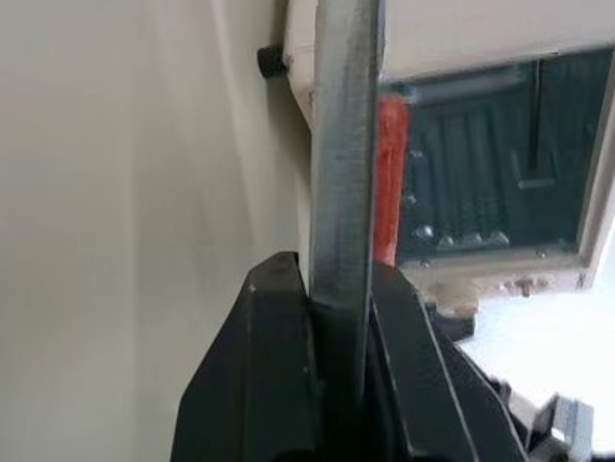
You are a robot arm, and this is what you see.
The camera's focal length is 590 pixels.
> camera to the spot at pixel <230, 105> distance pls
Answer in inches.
9.8 in.
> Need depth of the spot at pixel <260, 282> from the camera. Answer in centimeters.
7.6 cm.
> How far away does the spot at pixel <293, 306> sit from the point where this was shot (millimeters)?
71 mm.
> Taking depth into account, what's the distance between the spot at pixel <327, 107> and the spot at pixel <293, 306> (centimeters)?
2.4 cm.
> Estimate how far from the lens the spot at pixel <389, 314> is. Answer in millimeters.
70 mm.
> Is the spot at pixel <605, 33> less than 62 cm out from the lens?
Yes.
